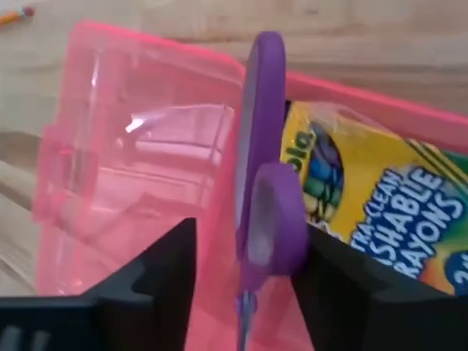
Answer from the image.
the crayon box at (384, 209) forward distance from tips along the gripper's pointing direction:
3 centimetres
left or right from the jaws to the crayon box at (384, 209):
Right
